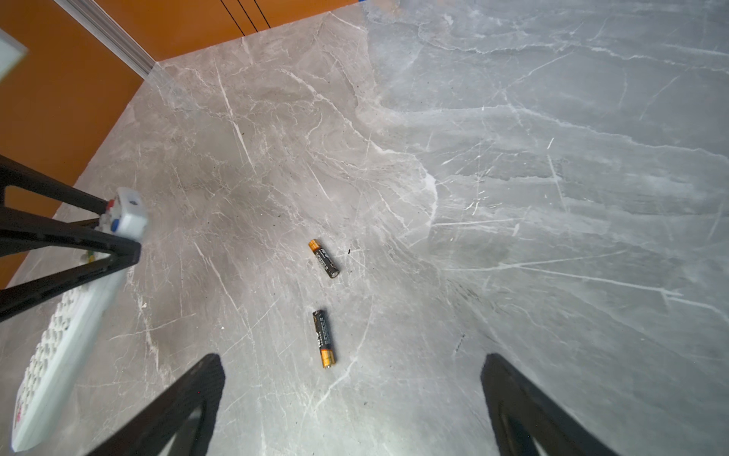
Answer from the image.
(1) Sorting the image centre and the remote at (64, 347) by x ascending, which comes first, the centre or the object?
Solution: The object.
(2) In which direction, right or left, would the remote at (64, 347) travel across the frame if it were brought toward the middle?
Solution: Right.
